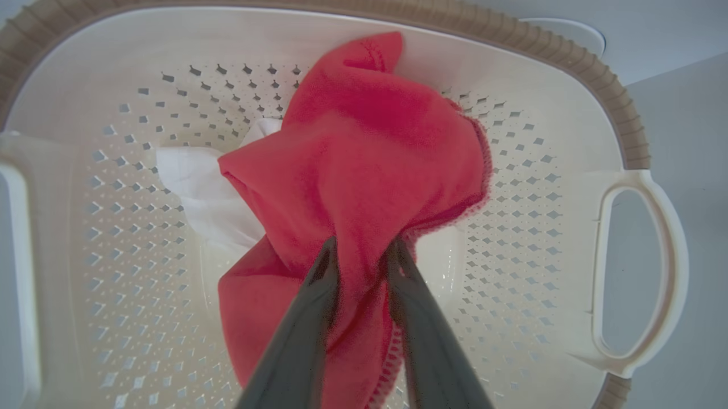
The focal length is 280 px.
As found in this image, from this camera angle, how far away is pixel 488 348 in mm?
201

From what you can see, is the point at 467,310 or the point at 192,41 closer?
the point at 192,41

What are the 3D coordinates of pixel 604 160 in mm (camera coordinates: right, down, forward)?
(128, -31, 143)

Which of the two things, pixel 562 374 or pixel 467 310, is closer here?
pixel 562 374

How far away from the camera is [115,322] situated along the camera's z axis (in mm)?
167

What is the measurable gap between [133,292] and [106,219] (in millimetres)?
53

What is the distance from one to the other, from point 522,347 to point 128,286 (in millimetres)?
267

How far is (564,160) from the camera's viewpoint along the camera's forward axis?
15.9 cm

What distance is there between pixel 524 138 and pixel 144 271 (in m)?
0.268

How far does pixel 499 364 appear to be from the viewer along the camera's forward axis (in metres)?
0.191

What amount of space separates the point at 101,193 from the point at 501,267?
26.8cm

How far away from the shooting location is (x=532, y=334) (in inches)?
7.19

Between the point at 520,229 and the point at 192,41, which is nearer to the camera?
the point at 192,41

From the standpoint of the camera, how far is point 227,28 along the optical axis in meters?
0.121

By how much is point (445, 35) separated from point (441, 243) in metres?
0.176

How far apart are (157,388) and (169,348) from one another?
0.028 meters

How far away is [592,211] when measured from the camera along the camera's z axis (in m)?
0.156

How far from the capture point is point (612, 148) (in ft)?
0.444

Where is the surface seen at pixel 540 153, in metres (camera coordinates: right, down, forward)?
(0.108, -0.039, 0.167)

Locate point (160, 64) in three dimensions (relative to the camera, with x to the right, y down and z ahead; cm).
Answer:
(-10.5, -7.9, 13.8)

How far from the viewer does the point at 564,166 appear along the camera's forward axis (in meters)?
0.161
